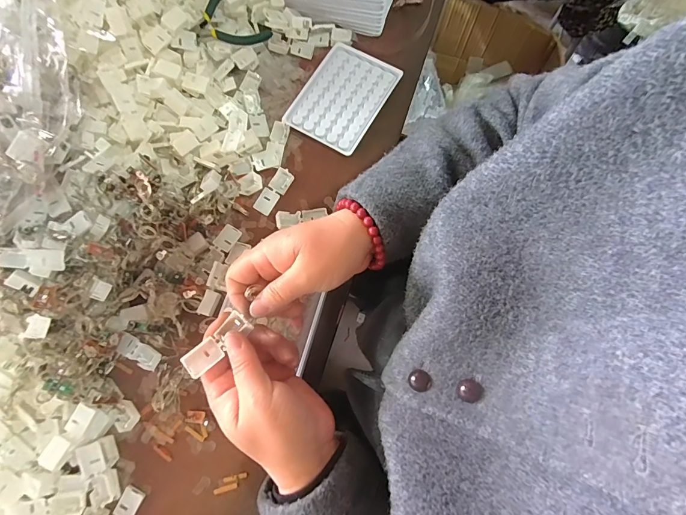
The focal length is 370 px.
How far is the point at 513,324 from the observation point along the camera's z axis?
0.744 feet

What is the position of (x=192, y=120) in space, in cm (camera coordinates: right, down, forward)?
(-16.8, -15.4, 41.2)

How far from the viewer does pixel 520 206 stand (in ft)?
0.735

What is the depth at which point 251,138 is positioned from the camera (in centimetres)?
41.5

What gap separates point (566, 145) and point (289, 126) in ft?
1.014

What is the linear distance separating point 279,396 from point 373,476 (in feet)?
0.355

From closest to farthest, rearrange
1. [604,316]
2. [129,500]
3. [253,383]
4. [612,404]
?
[612,404] < [604,316] < [253,383] < [129,500]

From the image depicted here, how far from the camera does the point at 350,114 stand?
43.7cm

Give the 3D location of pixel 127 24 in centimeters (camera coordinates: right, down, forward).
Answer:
(-23.4, -25.2, 39.9)

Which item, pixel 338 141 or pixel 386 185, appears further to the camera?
pixel 338 141

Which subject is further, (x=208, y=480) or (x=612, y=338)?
(x=208, y=480)

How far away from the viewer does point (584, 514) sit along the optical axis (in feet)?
0.574

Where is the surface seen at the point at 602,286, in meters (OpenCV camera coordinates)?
(0.140, 0.016, 0.199)

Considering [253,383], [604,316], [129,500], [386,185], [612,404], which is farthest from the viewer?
[129,500]

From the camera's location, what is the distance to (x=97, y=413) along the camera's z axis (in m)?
0.348

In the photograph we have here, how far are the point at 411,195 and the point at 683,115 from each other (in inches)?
6.14

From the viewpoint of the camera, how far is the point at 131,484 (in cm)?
34.5

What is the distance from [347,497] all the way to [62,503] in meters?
0.265

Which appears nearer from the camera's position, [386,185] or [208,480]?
[386,185]

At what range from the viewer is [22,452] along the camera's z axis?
335mm

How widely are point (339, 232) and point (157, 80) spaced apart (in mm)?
292

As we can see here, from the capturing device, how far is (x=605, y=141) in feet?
0.639

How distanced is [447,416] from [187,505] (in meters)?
0.269
